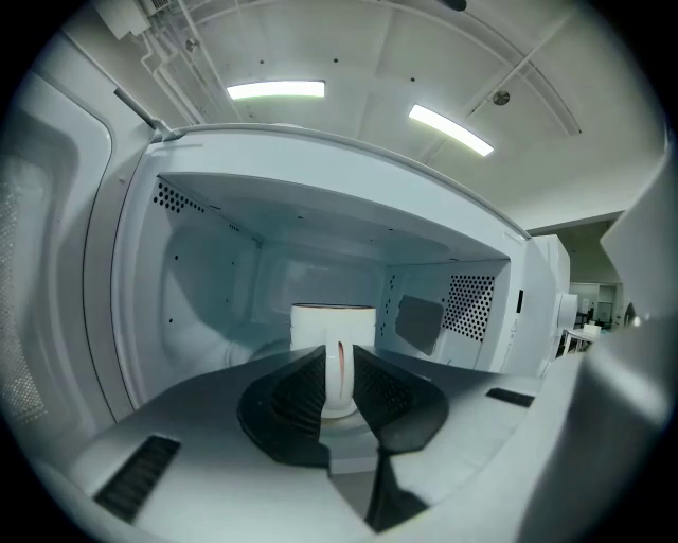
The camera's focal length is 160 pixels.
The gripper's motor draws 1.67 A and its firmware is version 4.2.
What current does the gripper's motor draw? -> 1.67 A
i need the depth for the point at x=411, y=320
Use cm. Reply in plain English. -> In camera coordinates, the point at x=411, y=320 has a depth of 23.8 centimetres.
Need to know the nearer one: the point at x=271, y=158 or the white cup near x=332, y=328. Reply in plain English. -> In this photo, of the point at x=271, y=158 and the white cup near x=332, y=328, the one closer to the camera is the point at x=271, y=158.
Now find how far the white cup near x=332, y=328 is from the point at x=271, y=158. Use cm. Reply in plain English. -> The distance separating the point at x=271, y=158 and the white cup near x=332, y=328 is roughly 11.4 centimetres.
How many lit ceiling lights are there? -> There are two lit ceiling lights.
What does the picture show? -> A gripper with black fingers holds a white mug at the opening of a white microwave, in a room with a pale ceiling.
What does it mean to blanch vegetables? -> Boil briefly, then chill in ice water.
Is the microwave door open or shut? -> The microwave door is open.
